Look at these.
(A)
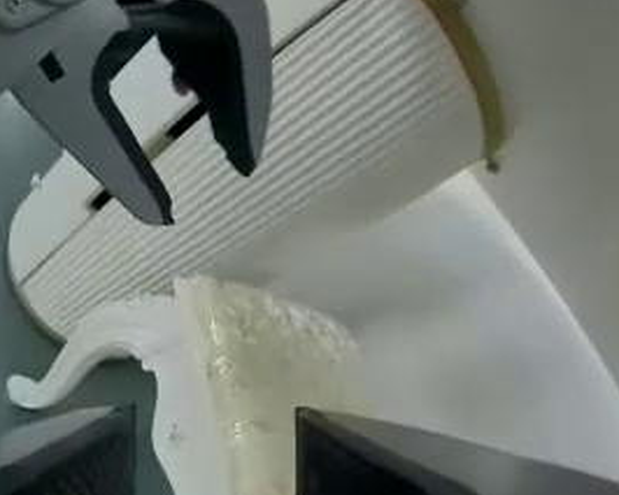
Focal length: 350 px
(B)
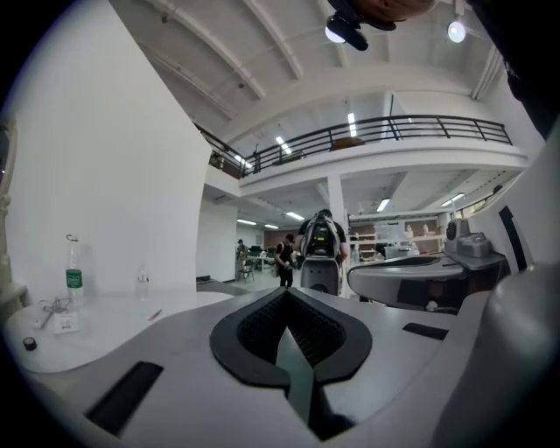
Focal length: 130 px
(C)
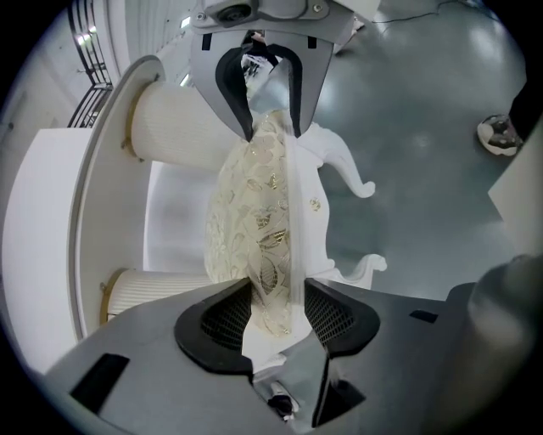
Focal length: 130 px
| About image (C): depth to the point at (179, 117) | 244 mm. |
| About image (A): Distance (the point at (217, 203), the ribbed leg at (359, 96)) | 178 mm. |
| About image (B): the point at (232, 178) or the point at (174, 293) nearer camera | The point at (174, 293). |
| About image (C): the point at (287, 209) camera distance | 95 mm. |
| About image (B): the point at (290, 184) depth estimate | 2766 mm. |
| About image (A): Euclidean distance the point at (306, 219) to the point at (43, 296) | 334 mm. |
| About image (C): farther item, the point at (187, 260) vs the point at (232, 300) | The point at (187, 260). |
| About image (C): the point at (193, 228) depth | 664 mm. |
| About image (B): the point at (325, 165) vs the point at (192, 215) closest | The point at (192, 215). |
